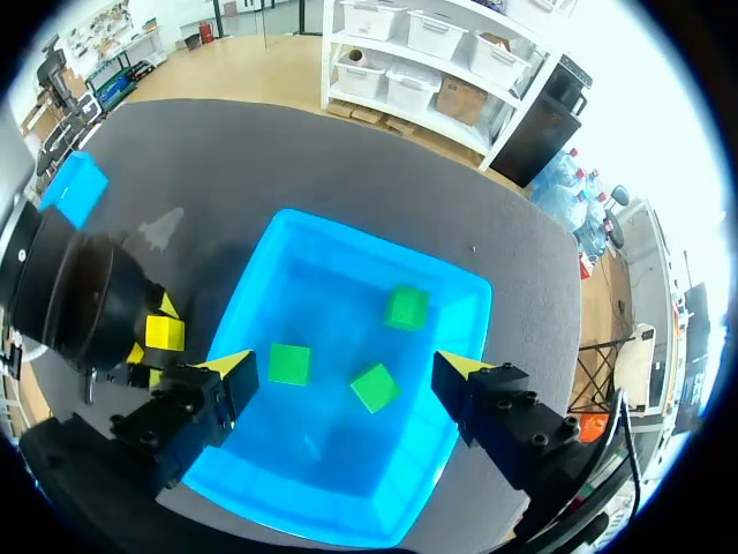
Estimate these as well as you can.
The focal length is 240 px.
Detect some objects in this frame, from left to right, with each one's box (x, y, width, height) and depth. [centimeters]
blue plastic bin: [183, 210, 309, 337], 16.3 cm
green cube: [269, 343, 42, 42], 16.3 cm
white storage shelf: [329, 82, 161, 73], 117.2 cm
white plastic storage box: [337, 51, 55, 47], 106.7 cm
green cube: [351, 364, 50, 49], 16.2 cm
green cube: [384, 286, 45, 45], 18.5 cm
white plastic storage box: [386, 61, 56, 52], 99.7 cm
brown cardboard box: [436, 75, 52, 50], 105.5 cm

